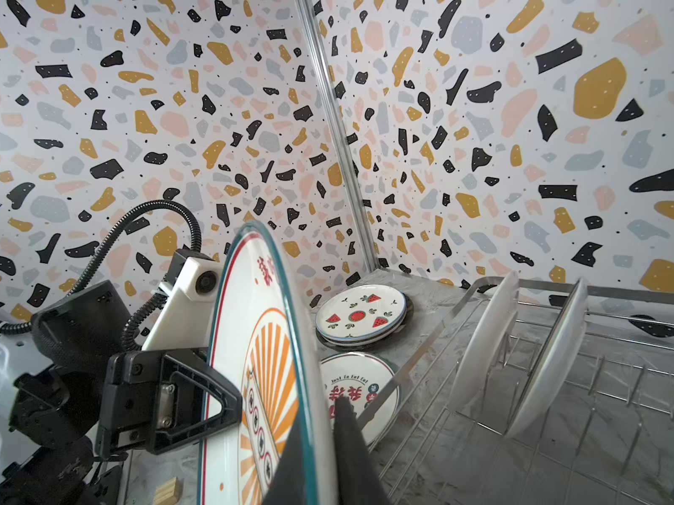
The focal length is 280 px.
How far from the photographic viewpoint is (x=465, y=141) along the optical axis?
1.869 ft

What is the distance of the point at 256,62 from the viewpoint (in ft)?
2.421

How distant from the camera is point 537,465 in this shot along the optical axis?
1.048ft

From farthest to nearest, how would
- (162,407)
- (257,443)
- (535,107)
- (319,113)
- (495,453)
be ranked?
(319,113)
(535,107)
(495,453)
(162,407)
(257,443)

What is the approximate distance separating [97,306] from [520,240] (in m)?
0.649

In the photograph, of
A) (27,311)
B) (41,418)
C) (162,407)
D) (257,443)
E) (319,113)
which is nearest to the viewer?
(257,443)

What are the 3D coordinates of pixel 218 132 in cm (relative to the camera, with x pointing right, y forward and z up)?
(-30.5, 71.1, 28.8)

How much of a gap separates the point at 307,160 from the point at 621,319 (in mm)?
742

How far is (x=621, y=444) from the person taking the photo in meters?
0.316

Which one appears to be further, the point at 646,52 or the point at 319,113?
the point at 319,113

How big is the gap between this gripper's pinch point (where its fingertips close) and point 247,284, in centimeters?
9.0

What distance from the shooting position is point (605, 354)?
41.9cm

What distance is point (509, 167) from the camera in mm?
522

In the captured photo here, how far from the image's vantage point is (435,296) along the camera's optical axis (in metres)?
0.675

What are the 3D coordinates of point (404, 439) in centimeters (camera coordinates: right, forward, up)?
(8.8, 38.0, -23.2)

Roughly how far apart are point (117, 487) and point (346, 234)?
2.422 feet

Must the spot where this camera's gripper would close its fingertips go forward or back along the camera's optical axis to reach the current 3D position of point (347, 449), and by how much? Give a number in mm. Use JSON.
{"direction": "back", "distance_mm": 24}

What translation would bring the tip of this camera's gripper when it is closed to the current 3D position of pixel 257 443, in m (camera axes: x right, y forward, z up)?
(-0.040, 0.064, -0.052)

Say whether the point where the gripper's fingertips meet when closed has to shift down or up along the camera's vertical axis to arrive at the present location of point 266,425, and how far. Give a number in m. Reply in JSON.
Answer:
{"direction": "down", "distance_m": 0.032}

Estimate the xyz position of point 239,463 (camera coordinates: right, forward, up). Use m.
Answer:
(-0.062, 0.177, -0.125)

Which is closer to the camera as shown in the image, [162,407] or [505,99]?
[162,407]

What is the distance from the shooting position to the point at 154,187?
0.653 meters

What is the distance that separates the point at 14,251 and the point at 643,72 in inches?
41.68

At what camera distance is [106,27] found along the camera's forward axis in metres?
0.585

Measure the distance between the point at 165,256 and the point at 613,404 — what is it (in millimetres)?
831

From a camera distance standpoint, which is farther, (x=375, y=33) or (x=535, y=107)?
(x=375, y=33)

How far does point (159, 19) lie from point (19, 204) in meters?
0.481
